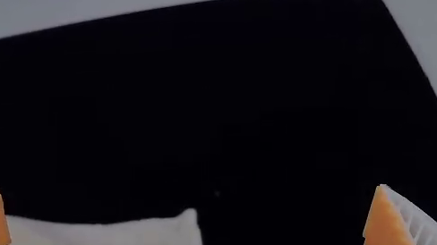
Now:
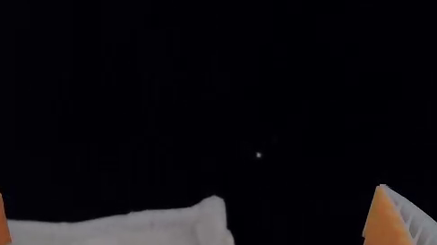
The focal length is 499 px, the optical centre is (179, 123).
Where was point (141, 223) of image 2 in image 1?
[148, 224]
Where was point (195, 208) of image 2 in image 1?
[176, 217]
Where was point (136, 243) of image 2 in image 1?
[144, 234]
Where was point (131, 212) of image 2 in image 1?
[142, 219]
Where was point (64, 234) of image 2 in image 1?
[100, 230]
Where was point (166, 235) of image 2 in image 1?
[161, 230]
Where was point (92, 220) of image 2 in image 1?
[118, 223]
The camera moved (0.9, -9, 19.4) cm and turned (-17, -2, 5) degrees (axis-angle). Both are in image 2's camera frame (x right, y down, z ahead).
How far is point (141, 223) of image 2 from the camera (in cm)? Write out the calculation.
In image 1: (148, 224)
Lens distortion: small
Without the rotation = (148, 224) rotated by (17, 2, -5) degrees = (168, 76)
Shift in y = 76 - 223 = -147 px
Pixels from centre = 76 - 123 = -47 px
Depth = (focal length * move down - pixels from centre * move ahead) / shift = (499 * (-9) - (-47) * 19.4) / (-147) = (-4491 - (-911.8)) / (-147) = -3579.2 / (-147) = 24.3 cm
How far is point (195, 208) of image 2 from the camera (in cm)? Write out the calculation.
In image 1: (176, 217)
Lens distortion: small
Without the rotation = (176, 217) rotated by (17, 2, -5) degrees = (195, 67)
Shift in y = 67 - 208 = -141 px
Pixels from centre = 67 - 123 = -56 px
Depth = (focal length * move down - pixels from centre * move ahead) / shift = (499 * (-9) - (-56) * 19.4) / (-141) = (-4491 - (-1086.4)) / (-141) = -3404.6 / (-141) = 24.1 cm
